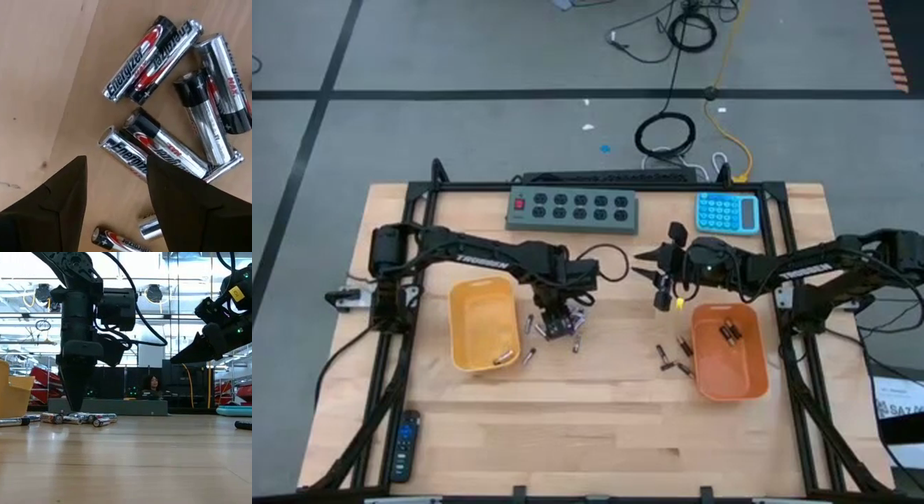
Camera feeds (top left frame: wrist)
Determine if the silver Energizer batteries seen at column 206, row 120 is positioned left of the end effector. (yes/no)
No

